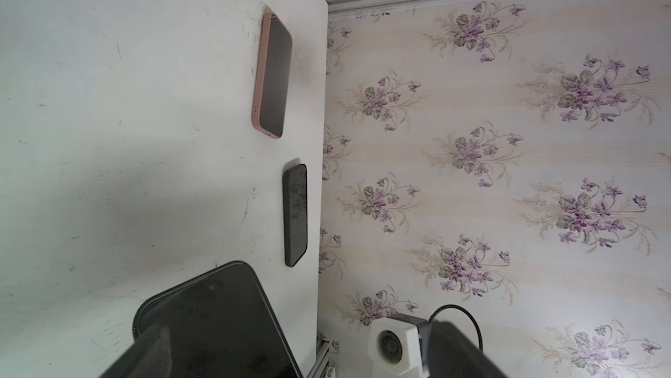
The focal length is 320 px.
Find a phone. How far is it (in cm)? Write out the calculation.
Pixel: (275, 51)
Endpoints: (266, 134), (278, 19)
Apparent span = √((278 - 266)² + (134 - 19)²) = 116 px
Physical span ≈ 15.1 cm
Depth = focal length × physical span / apparent span = 320 × 15.1 / 116 = 41.7 cm
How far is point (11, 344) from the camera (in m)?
0.175
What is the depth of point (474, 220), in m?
0.656
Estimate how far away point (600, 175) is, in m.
0.585
